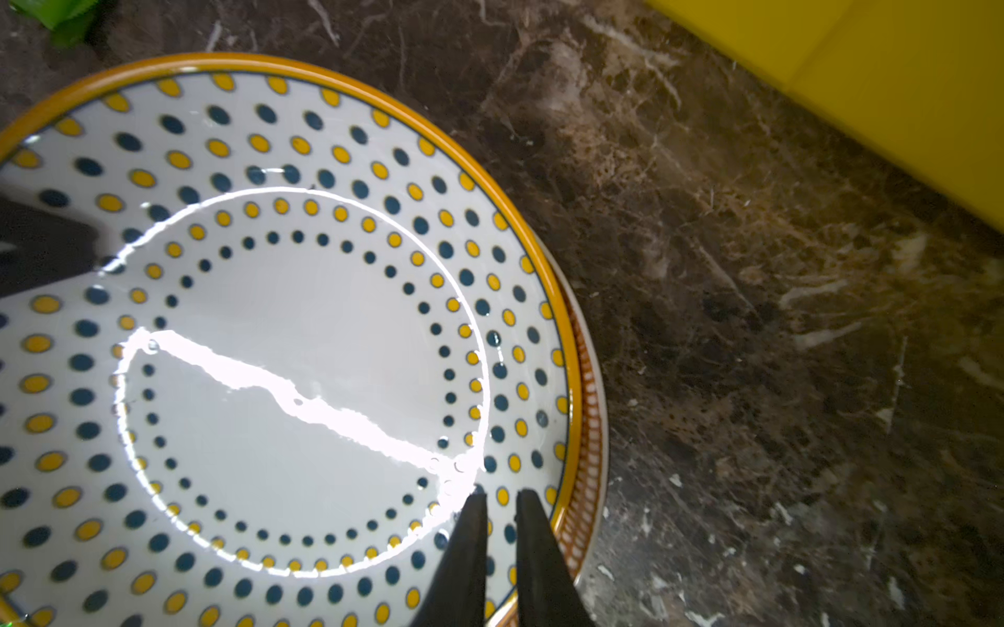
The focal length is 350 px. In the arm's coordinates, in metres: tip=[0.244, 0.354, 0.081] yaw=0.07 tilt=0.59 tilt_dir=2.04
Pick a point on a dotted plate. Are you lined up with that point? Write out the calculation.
Dotted plate: pixel (301, 369)
Where the gripper would land: (522, 466)
Offset right in the image ≈ -0.086 m
Offset up in the image ≈ 0.032 m
Image right, in the arm's axes = (cos(yaw), sin(yaw)) = (cos(0.07), sin(0.07)) = (0.998, 0.070)
Image up, in the arm's axes = (-sin(yaw), cos(yaw)) = (-0.070, 0.998)
Move = offset right · image right + offset up · image up = -0.086 · (0.998, 0.070) + 0.032 · (-0.070, 0.998) = (-0.088, 0.026) m
Goal = tip + move = (0.244, 0.354) + (-0.088, 0.026) = (0.156, 0.380) m
Length of the move = √((-0.088)² + 0.026²) = 0.092 m
Lined up (within 0.02 m)? 0.092 ≥ 0.02, so no
